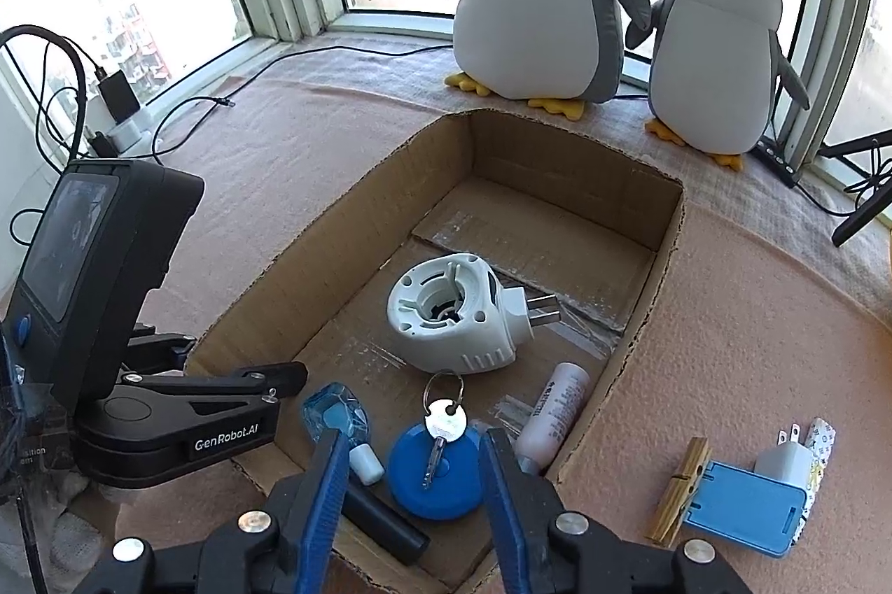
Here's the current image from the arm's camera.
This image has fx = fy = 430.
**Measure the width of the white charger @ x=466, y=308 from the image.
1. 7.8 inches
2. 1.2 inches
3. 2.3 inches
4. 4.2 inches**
3. 2.3 inches

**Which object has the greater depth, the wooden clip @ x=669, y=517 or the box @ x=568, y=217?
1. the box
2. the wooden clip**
1. the box

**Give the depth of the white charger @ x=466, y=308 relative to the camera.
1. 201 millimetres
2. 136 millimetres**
1. 201 millimetres

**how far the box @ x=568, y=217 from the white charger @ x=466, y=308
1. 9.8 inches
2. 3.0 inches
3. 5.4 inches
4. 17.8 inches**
3. 5.4 inches

